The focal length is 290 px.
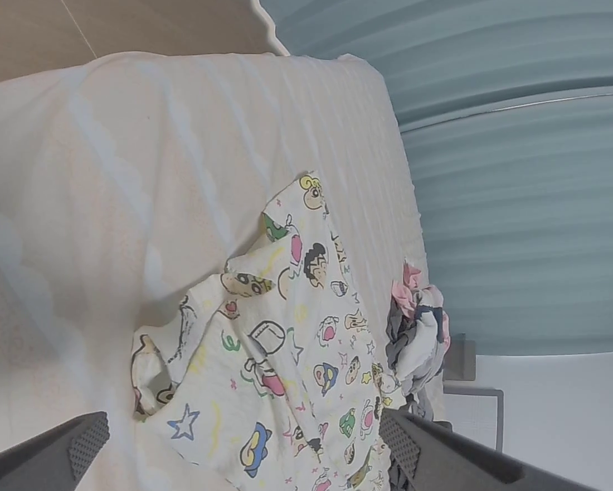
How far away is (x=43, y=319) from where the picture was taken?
3.83 inches

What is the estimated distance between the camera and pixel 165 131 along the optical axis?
0.186 m

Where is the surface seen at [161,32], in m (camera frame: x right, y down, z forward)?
(-0.399, -0.661, 0.695)

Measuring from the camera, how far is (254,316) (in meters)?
0.196

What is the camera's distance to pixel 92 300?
12.1 centimetres

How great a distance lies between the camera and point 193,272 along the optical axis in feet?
0.620

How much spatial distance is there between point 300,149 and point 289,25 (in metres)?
1.320

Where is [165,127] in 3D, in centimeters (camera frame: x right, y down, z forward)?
(-9.8, -8.8, 18.6)

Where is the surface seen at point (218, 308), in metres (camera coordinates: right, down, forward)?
(-0.062, 0.044, 0.195)

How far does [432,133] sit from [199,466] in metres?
1.530

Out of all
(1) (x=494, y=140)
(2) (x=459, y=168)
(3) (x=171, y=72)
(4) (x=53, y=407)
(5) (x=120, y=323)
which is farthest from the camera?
(2) (x=459, y=168)

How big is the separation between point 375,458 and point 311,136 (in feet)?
1.950

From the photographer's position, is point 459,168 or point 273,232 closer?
point 273,232

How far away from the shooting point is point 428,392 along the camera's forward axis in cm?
118.6

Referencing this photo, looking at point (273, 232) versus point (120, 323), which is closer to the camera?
point (120, 323)

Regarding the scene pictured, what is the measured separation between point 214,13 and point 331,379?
1288 millimetres

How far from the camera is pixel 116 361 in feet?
0.412

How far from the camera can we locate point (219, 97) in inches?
9.77

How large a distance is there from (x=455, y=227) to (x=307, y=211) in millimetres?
1473

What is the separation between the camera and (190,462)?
0.152 m

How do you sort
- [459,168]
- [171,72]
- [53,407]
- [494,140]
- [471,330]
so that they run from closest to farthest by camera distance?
[53,407] → [171,72] → [494,140] → [459,168] → [471,330]

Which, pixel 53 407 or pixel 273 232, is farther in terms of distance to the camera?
pixel 273 232

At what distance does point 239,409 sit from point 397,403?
457 mm
